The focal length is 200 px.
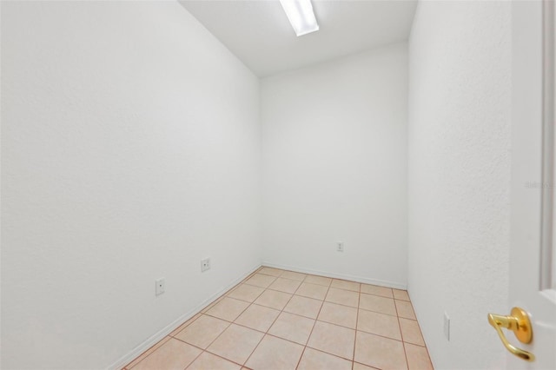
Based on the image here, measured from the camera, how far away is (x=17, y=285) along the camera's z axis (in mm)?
876

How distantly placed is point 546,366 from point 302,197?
2.19 metres

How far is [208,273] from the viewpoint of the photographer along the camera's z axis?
6.20 feet

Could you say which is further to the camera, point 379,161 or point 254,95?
point 254,95

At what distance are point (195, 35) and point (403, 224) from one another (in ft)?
8.75

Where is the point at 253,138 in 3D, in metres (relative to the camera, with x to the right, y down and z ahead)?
(-0.32, -0.59, 2.60)

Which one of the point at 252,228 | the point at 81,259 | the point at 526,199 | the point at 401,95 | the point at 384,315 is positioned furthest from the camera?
the point at 252,228

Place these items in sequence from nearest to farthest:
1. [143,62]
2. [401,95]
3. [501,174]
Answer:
[501,174] < [143,62] < [401,95]

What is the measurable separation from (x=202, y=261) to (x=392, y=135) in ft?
7.30

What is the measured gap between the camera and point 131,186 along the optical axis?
4.28 ft

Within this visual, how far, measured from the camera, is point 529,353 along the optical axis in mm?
353

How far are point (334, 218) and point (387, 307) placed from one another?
37.3 inches

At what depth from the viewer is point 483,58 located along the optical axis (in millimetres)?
685

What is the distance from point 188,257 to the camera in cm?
169

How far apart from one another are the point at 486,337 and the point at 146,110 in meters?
2.03

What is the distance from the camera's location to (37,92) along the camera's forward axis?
0.94 meters

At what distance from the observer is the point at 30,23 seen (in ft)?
3.03

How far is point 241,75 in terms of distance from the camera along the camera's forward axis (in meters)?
2.40

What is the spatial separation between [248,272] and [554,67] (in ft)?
8.55

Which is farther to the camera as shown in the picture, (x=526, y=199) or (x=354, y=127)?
(x=354, y=127)

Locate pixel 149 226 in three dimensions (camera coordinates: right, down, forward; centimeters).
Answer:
(-89, 29, 141)

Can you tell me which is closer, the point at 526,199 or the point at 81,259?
the point at 526,199

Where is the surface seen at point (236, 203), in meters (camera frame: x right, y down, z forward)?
(-0.47, 0.21, 2.31)
